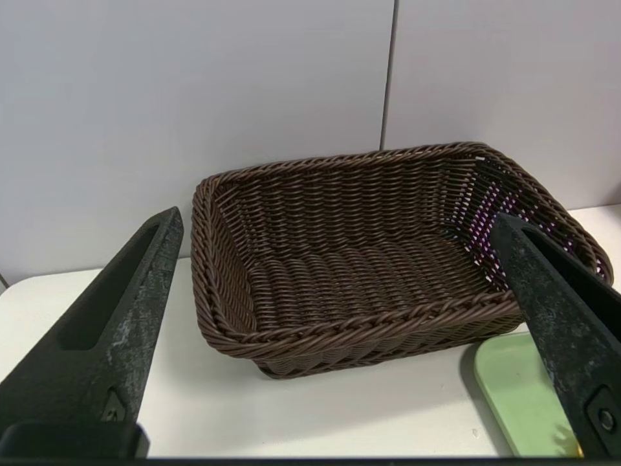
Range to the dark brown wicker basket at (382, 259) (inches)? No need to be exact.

17

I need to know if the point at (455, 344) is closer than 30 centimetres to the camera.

Nope

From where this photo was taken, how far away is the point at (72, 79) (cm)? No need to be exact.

32

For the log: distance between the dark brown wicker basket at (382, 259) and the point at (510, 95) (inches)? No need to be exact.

8

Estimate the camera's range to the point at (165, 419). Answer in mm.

320

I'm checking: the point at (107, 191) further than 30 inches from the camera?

Nope

